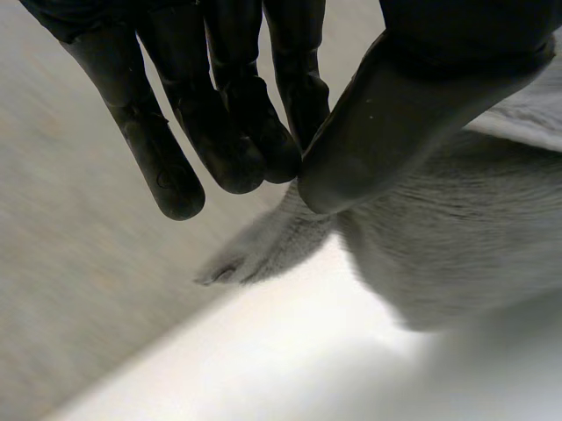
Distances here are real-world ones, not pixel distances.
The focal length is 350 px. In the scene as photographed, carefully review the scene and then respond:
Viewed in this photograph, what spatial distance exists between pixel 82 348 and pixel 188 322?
0.569ft

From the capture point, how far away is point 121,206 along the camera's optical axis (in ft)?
1.913

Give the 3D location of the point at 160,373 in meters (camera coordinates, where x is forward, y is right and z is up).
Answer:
(0.528, -0.188, -0.247)

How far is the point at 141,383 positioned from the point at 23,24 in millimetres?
576

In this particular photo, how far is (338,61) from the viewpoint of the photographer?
0.755 metres

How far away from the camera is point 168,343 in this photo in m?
0.602

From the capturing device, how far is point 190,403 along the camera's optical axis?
17.21 inches

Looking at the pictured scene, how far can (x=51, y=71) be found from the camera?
536 mm

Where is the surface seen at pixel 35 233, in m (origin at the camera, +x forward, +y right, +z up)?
(0.533, -0.385, -0.032)

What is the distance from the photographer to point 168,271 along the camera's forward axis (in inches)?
24.27

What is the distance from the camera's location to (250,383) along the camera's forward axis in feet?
1.385

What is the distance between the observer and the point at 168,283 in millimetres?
617

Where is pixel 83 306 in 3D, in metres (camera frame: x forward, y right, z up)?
(0.564, -0.326, -0.154)

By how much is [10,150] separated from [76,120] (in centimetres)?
10.2

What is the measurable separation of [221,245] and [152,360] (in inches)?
9.00

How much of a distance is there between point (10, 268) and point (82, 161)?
0.640 feet

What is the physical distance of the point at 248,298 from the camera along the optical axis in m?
0.616

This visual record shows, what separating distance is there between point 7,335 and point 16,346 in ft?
0.073
